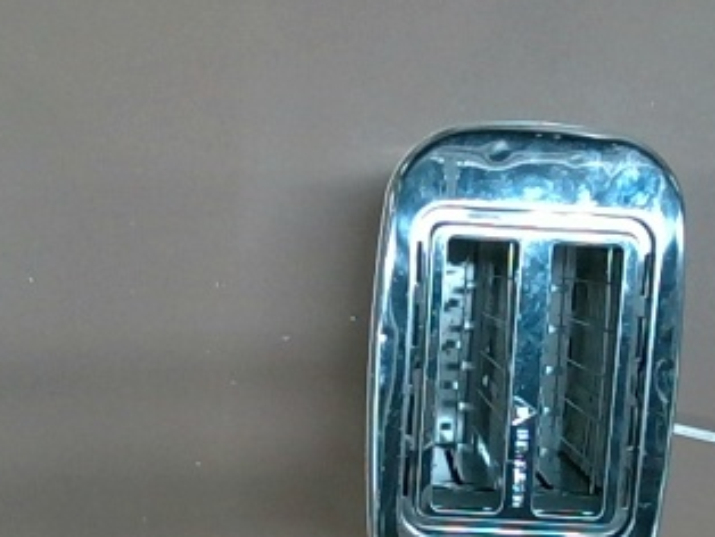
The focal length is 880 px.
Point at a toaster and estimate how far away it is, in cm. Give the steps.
Position in the image: (533, 399)
Edge pixels: (370, 366), (674, 388)
Apparent size = sqrt((674 - 370)**2 + (388 - 366)**2) = 305 px
Real size ~ 15.6 cm
Distance from the camera = focal length * real size / apparent size = 880 * 15.6 / 305 = 45.0 cm
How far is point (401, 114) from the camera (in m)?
0.609
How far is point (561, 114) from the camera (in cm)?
61.0
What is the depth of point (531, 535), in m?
0.455
